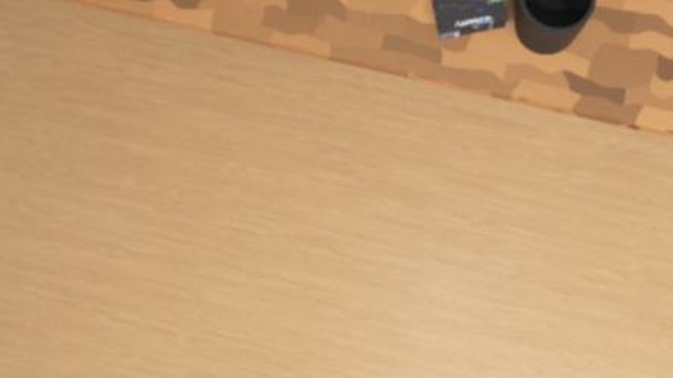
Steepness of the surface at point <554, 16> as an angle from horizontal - 0 deg
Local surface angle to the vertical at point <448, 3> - 90 deg
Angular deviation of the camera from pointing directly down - 9 deg
